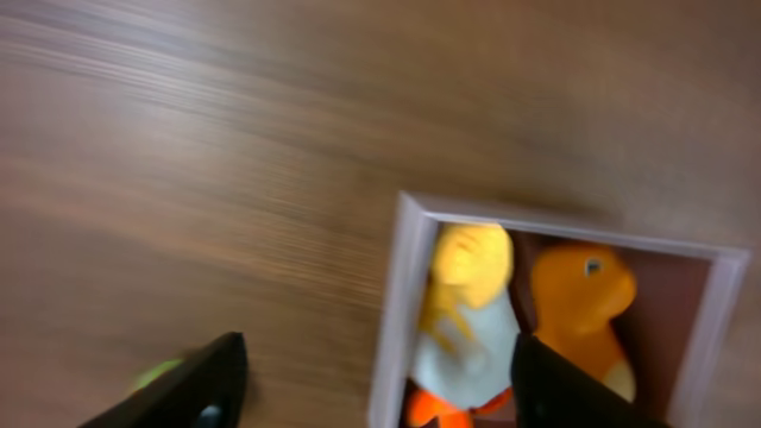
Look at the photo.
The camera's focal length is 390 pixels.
tool tip to the orange duck toy at (583,278): 21.5 cm
